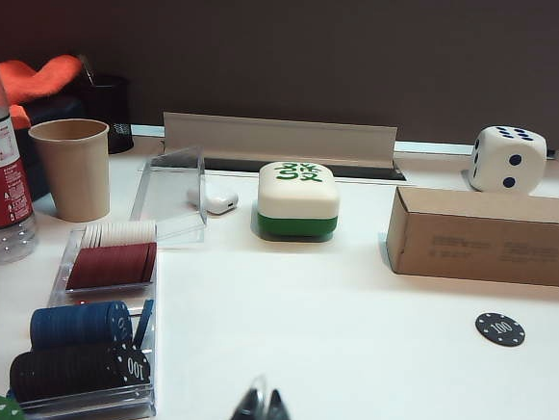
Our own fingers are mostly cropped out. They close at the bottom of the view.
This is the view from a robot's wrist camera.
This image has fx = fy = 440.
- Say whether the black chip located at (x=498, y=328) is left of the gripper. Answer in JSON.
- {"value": false}
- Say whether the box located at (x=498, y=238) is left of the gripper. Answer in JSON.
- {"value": false}
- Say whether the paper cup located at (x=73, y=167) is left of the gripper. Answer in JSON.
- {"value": true}
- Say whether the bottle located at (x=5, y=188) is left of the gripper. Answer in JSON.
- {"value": true}
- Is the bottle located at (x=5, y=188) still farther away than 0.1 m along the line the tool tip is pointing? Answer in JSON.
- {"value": true}
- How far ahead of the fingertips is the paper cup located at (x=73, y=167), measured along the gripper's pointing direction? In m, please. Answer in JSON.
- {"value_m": 0.347}
